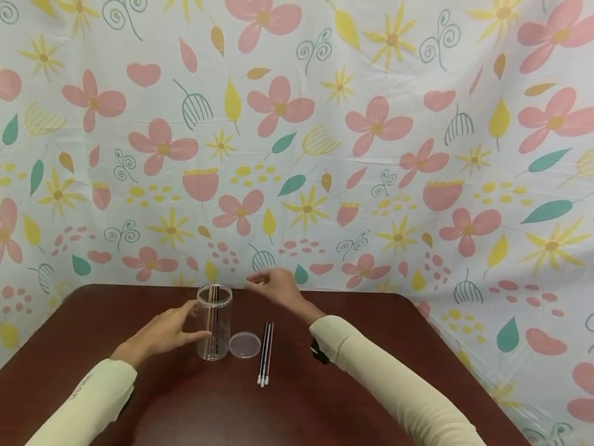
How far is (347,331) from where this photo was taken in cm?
47.0

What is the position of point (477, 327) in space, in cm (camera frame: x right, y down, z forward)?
(43.9, 28.3, 77.2)

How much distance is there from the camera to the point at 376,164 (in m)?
0.721

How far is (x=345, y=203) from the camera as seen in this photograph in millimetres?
776

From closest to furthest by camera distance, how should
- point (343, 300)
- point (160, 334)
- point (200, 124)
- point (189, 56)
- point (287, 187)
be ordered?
point (160, 334)
point (189, 56)
point (200, 124)
point (287, 187)
point (343, 300)

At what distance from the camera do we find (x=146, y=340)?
0.494 m

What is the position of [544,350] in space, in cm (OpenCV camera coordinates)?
(48.5, 27.9, 63.8)

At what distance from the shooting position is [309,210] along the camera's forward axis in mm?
785

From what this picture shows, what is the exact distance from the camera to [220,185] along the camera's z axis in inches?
28.24

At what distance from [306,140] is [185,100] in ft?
0.928

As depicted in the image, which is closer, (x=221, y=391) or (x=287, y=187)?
(x=221, y=391)

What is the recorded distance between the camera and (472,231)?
78.9 cm

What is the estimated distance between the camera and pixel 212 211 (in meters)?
0.743

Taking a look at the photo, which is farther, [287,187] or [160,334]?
[287,187]

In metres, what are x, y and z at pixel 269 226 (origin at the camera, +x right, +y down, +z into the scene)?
(-0.078, 0.010, 0.808)

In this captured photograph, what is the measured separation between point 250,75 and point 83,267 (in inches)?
28.50

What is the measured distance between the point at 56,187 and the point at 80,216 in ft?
0.344

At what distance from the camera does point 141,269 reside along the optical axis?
0.815m

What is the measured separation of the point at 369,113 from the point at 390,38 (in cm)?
15.9

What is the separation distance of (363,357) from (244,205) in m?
0.477

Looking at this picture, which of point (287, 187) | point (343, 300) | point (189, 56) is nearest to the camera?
point (189, 56)

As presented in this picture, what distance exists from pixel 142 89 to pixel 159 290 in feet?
2.416

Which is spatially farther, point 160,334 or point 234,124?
point 234,124
